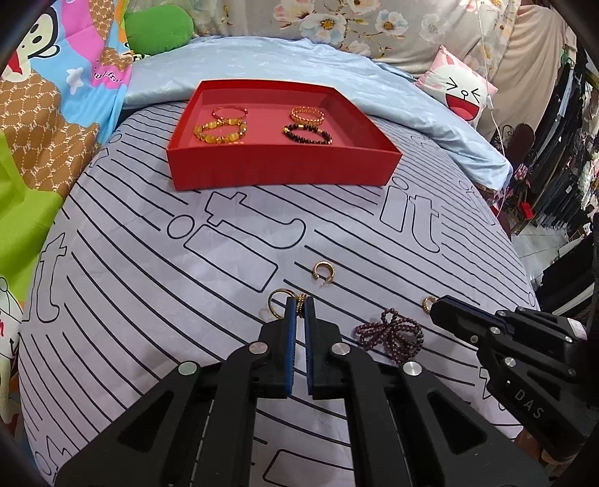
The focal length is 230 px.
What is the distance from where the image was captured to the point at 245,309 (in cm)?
15.3

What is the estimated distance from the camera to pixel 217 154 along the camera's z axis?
0.18m

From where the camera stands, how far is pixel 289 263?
0.18 meters

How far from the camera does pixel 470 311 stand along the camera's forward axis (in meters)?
0.11

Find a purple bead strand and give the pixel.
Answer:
[391,335]

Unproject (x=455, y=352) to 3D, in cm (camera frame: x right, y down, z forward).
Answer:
(14.1, 9.9, 15.6)

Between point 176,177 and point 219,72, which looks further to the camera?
point 219,72

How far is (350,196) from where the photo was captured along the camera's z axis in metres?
0.24

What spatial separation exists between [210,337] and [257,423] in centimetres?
6.5

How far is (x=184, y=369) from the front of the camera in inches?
2.50

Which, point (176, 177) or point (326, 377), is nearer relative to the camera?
point (326, 377)

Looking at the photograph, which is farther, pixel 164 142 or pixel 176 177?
pixel 164 142

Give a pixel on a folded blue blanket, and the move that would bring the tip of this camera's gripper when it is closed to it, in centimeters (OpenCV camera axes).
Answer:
[431,116], offset (35.2, -37.4, 34.3)

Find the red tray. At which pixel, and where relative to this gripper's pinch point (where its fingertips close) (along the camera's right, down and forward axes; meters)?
(285,169), offset (-0.014, -0.106, 0.082)

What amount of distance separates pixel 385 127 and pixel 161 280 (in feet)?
1.47

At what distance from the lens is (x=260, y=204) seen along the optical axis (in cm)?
21.0

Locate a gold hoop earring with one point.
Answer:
[323,271]

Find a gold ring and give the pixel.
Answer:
(279, 300)

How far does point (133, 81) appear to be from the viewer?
299 millimetres

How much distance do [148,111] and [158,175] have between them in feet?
0.72

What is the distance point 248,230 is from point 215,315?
7.7cm

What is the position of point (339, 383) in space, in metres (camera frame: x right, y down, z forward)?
(0.013, 0.046, 0.065)
